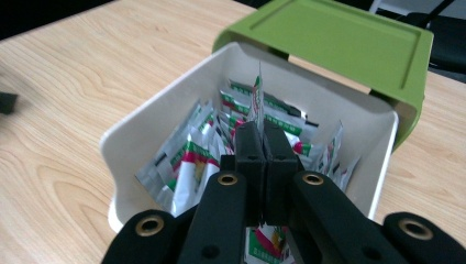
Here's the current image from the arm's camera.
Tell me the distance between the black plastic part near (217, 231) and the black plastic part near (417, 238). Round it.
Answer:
About 5 centimeters
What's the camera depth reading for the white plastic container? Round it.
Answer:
About 17 centimeters
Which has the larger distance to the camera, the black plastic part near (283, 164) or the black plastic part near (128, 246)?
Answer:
The black plastic part near (283, 164)
